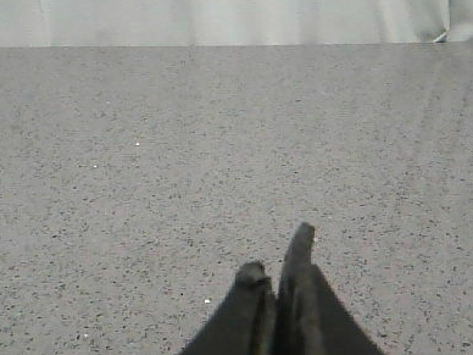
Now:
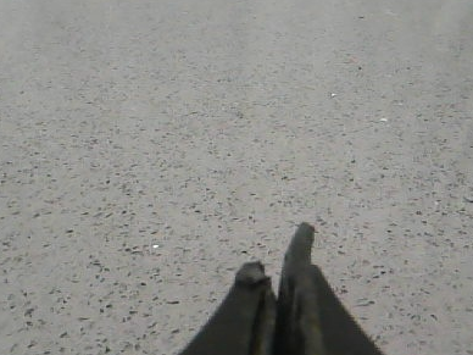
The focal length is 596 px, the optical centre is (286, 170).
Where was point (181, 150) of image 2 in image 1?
[138, 291]
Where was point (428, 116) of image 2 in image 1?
[351, 231]
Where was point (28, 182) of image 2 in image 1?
[7, 342]
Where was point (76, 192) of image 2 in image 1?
[50, 351]
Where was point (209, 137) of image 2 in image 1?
[162, 272]
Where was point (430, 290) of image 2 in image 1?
out of view
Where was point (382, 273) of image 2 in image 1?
out of view
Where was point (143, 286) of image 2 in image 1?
out of view
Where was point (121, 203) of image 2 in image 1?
out of view
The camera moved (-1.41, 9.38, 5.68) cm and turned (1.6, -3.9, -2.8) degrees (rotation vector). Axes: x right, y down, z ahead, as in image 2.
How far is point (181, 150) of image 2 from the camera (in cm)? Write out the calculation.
In image 1: (138, 291)
Lens distortion: small
With the camera's turn undone = (138, 291) rotated by (-1.6, 3.9, 2.8) degrees = (174, 300)
Disparity in y = 300 - 150 = 150 px
Pixels from centre = 300 - 170 = 130 px
Depth = (focal length · move down - pixels from centre · move ahead) / disparity = (596 · 9.38 - 130 · 5.68) / 150 = (5590.48 - 738.4) / 150 = 4852.08 / 150 = 32.3 cm
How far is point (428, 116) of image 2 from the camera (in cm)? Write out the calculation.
In image 1: (351, 231)
Lens distortion: small
With the camera's turn undone = (351, 231) rotated by (-1.6, 3.9, 2.8) degrees = (389, 253)
Disparity in y = 253 - 116 = 137 px
Pixels from centre = 253 - 170 = 83 px
Depth = (focal length · move down - pixels from centre · move ahead) / disparity = (596 · 9.38 - 83 · 5.68) / 137 = (5590.48 - 471.44) / 137 = 5119.04 / 137 = 37.4 cm
